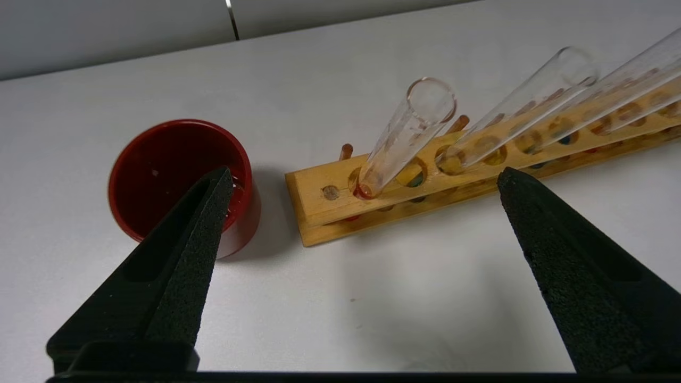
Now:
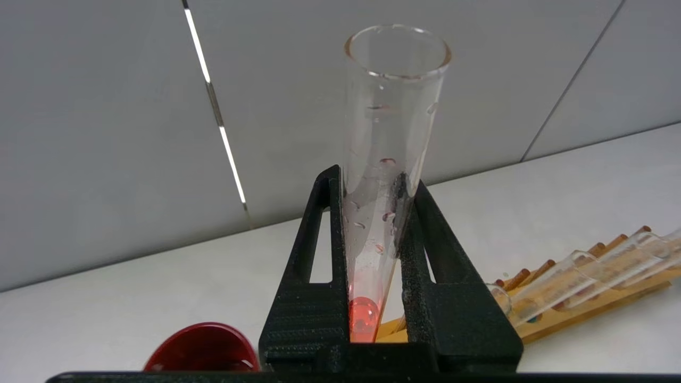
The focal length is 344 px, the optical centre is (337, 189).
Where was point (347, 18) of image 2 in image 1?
out of view
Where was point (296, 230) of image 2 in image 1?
[292, 45]
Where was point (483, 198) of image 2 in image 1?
[517, 24]
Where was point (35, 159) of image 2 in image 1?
out of view
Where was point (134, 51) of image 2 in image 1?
out of view
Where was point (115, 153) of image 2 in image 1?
out of view
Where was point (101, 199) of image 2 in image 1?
out of view
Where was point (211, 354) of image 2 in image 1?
[198, 164]
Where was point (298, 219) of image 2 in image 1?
[295, 33]
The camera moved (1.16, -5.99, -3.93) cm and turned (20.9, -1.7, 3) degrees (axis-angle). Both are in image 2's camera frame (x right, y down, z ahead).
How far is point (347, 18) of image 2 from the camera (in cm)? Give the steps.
Match in image 1: out of view, so can't triangulate
Depth by eye ≈ 27.4 cm
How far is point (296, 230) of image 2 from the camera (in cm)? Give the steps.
Match in image 1: (292, 45)
Lens distortion: small
Corrected for the turn = (292, 45) rotated by (-20.9, 1.7, -3) degrees = (302, 180)
Shift in y = 180 − 230 = -50 px
Pixels from centre = 180 − 189 = -9 px
Depth = (focal length × move down − pixels from centre × move ahead) / shift = (344 × (-5.99) − (-9) × (-3.93)) / (-50) = (-2060.56 − 35.37) / (-50) = -2095.93 / (-50) = 41.9 cm
